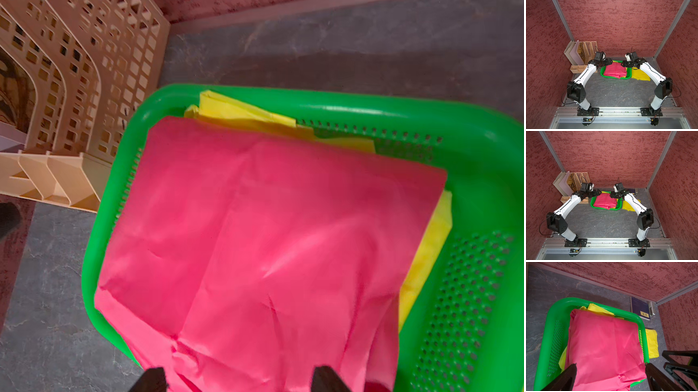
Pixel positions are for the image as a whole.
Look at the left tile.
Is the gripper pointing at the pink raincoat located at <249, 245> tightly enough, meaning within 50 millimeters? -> Yes
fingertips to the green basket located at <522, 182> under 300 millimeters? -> Yes
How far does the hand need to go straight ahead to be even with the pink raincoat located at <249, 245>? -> ~127 millimeters
